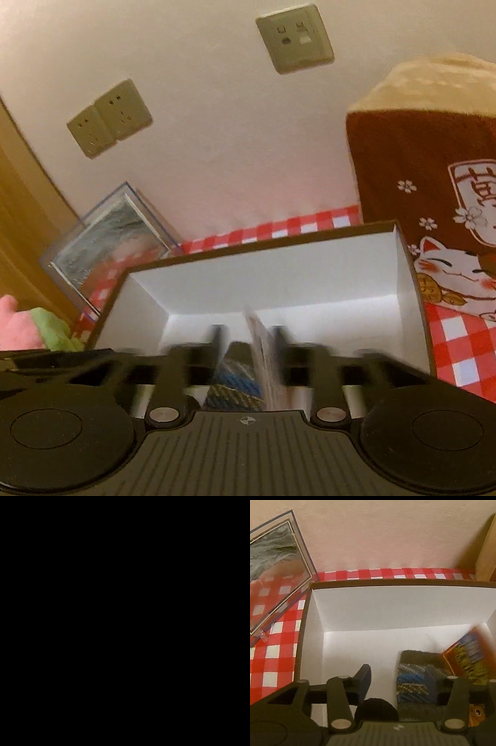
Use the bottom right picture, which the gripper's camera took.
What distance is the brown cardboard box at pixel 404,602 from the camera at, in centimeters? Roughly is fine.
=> 30 centimeters
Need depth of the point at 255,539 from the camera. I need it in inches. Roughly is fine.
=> 11 inches
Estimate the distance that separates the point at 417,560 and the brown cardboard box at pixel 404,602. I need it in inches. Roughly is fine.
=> 9 inches
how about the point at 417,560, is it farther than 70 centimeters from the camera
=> no
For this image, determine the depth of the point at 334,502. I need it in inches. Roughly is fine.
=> 13 inches
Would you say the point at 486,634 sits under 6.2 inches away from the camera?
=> no
